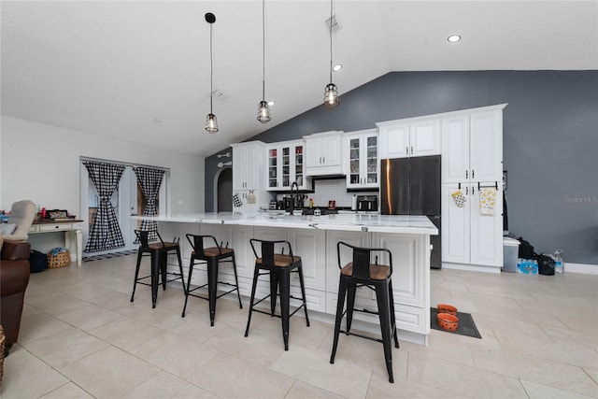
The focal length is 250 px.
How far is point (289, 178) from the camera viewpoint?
5.55 metres

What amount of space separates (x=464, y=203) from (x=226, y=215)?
3.67 metres

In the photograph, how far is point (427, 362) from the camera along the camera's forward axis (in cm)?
173

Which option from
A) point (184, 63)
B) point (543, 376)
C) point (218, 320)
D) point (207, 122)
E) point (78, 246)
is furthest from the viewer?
point (78, 246)

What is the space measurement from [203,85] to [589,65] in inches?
229

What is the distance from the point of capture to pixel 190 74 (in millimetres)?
3730

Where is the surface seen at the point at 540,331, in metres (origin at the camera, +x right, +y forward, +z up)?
(2.07, 2.13, -1.13)

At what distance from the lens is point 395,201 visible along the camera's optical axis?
427 cm

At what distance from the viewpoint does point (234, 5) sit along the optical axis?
9.30 ft

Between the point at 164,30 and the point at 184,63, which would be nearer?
the point at 164,30

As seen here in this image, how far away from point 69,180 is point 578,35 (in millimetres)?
8003

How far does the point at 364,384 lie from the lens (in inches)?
60.1

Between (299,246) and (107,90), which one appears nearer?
(299,246)

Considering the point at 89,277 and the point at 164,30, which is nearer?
the point at 164,30

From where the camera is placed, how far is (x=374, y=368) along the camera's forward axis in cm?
166

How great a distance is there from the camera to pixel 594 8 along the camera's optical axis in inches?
107

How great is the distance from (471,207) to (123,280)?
535cm

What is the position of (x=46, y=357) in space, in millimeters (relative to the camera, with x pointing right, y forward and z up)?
(-1819, 1787, -1137)

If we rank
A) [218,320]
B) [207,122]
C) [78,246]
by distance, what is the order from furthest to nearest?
[78,246] → [207,122] → [218,320]

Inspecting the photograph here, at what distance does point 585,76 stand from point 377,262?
4730 millimetres

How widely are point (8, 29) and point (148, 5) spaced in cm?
144

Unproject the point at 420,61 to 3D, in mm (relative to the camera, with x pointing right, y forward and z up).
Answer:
(2102, 4312, 2402)

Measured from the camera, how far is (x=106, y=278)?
3.62 metres
